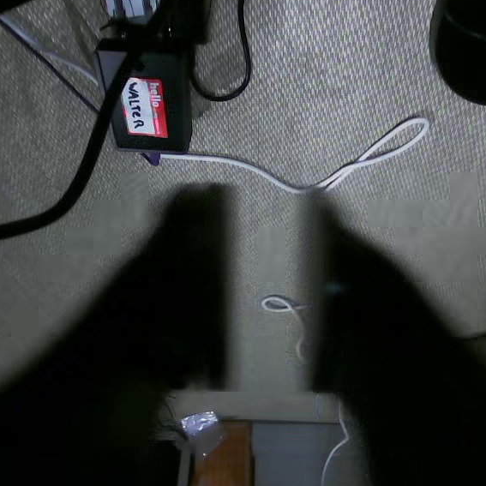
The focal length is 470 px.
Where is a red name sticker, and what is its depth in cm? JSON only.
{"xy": [141, 97], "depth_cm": 56.6}
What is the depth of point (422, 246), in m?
0.856
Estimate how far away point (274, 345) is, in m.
1.073
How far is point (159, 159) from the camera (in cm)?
71.6
